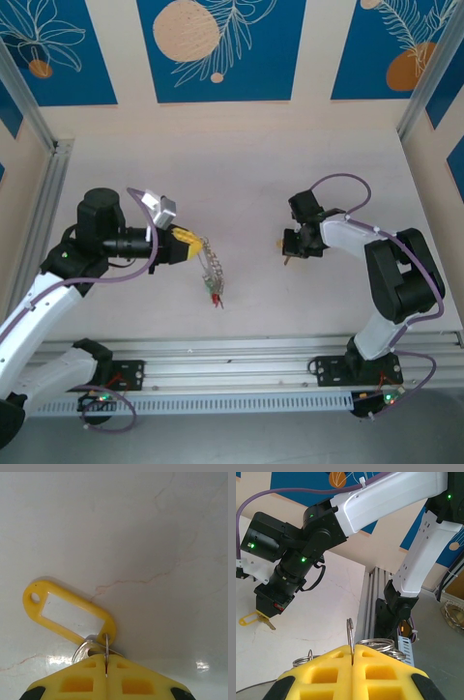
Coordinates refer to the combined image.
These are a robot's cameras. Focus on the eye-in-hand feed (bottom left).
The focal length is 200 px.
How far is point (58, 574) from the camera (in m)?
0.095
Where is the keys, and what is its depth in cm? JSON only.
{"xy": [85, 649], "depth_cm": 9.8}
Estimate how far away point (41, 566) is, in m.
0.096
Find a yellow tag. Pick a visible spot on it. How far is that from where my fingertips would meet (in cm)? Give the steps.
Where the fingertips would meet: at (107, 665), depth ≈ 9.4 cm
Yellow tag: at (69, 613), depth ≈ 9.8 cm
Forward = object depth − fingertip depth = 9.8 − 9.4 = 0.4 cm
Right of the fingertips ≈ -1.9 cm
Down from the fingertips ≈ -2.4 cm
Distance = √(forward² + right² + down²) = √(0.4² + (-1.9)² + (-2.4)²) = 3.1 cm
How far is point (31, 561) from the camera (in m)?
0.096
